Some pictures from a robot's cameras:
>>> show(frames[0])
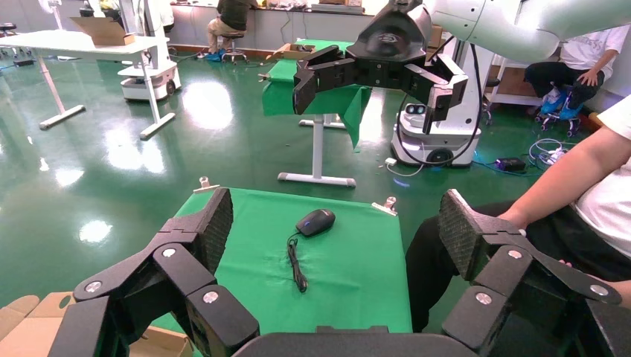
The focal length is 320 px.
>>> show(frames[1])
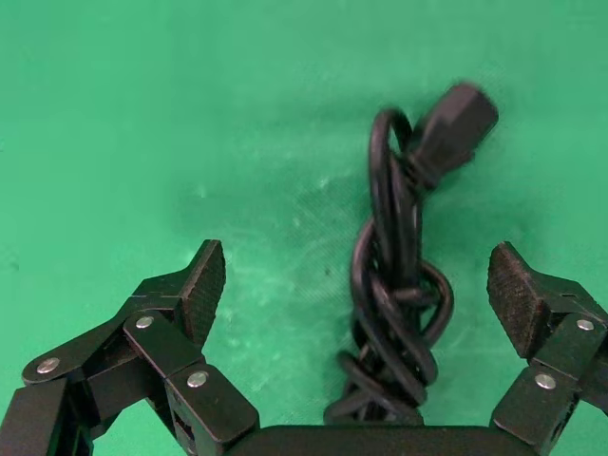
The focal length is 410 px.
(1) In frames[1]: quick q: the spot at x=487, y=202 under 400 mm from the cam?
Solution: Yes
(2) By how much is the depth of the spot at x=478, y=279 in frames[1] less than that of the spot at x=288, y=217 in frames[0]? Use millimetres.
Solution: 700 mm
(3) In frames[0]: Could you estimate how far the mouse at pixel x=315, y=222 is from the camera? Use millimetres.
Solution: Roughly 821 mm
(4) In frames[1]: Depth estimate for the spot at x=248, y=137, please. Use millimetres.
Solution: Roughly 179 mm
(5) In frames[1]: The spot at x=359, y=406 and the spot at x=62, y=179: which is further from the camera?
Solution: The spot at x=62, y=179
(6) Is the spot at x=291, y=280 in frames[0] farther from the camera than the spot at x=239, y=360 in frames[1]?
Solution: Yes
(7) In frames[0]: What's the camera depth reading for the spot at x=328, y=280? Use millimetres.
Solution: Roughly 709 mm
